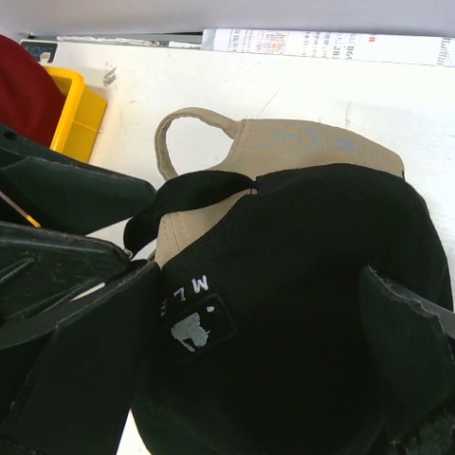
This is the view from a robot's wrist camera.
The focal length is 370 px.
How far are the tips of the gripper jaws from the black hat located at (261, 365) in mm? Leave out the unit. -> 35
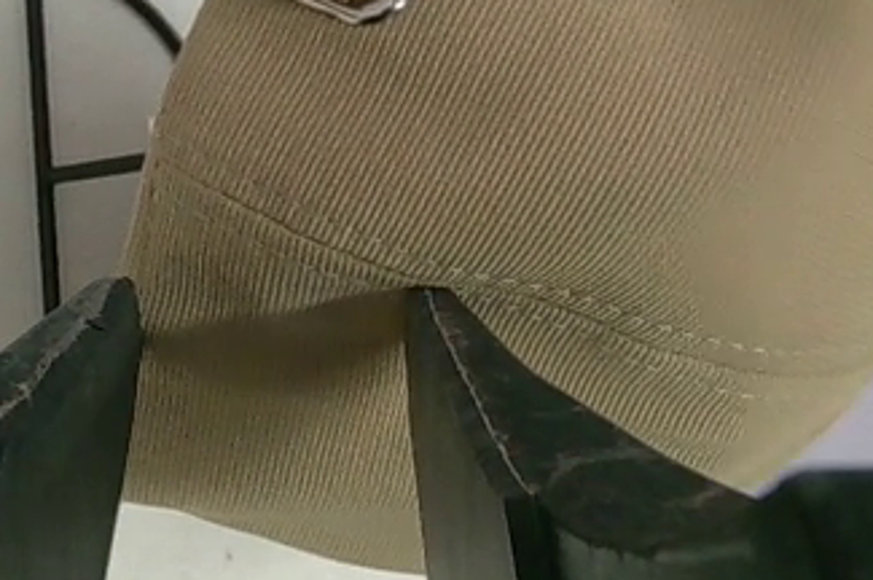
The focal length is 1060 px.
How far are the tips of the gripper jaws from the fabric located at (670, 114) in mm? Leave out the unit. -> 60
